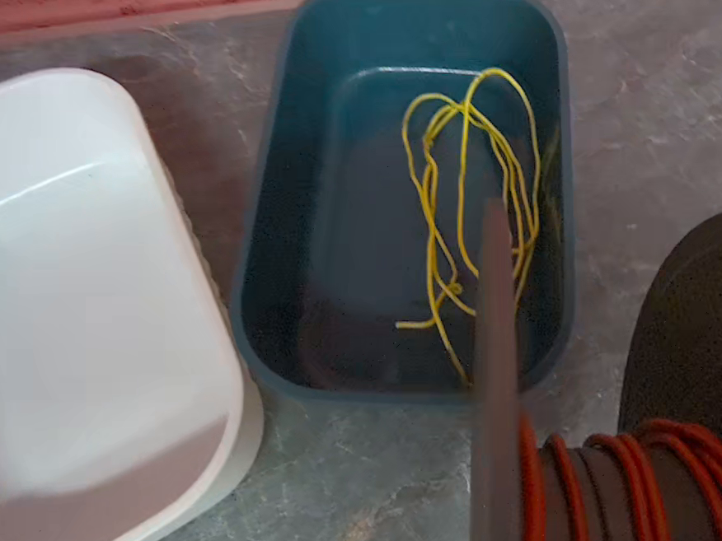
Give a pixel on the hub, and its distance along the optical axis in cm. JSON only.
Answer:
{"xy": [607, 530], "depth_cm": 10.7}

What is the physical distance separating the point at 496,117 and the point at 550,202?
85mm

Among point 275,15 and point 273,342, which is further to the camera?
point 275,15

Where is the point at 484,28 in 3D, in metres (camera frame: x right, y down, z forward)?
(0.081, -0.146, 0.353)

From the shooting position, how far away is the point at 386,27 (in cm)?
37.1

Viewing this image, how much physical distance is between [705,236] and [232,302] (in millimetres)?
212

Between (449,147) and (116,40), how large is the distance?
0.253 m

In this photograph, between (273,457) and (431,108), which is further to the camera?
(431,108)

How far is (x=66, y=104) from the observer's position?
1.201 feet

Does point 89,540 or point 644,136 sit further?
point 644,136

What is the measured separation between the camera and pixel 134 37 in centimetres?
45.4

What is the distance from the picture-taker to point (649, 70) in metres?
0.371

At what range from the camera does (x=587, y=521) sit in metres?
0.110

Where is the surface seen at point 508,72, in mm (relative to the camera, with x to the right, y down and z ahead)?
(99, -124, 360)

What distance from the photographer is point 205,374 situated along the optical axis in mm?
341

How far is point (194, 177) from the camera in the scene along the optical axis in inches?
15.71

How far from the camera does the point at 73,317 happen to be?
372mm

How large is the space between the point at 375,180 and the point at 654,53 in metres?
0.226
